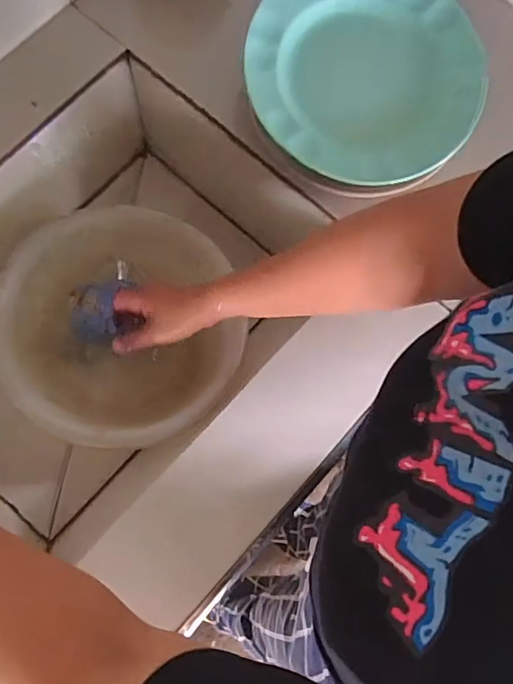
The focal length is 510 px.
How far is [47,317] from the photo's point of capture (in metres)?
0.599

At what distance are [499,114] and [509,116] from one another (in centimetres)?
1.2

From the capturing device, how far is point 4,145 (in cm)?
64.6

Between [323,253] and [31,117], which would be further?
[31,117]

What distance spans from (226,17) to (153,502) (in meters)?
0.674

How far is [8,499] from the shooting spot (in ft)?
1.811

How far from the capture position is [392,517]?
0.916 feet

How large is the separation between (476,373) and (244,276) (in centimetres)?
29.8

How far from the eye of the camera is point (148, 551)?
471 mm

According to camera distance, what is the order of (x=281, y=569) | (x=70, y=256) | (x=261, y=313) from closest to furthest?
1. (x=261, y=313)
2. (x=70, y=256)
3. (x=281, y=569)

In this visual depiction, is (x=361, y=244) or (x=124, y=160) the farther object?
(x=124, y=160)

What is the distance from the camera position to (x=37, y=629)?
25.7cm

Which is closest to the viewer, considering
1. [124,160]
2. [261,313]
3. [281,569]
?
[261,313]

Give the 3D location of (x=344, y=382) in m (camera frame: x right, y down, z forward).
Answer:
(0.088, 0.046, 0.547)

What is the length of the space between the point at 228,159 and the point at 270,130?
80 millimetres

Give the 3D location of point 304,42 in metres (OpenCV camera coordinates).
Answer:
(0.047, -0.325, 0.644)

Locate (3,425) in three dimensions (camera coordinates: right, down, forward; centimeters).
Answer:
(-31.4, 10.4, 58.9)

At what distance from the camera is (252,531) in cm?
49.9

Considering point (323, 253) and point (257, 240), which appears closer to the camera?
point (323, 253)

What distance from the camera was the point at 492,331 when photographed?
0.956 feet

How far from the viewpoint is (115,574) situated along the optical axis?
45.2 centimetres

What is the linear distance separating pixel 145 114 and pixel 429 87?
0.335 meters
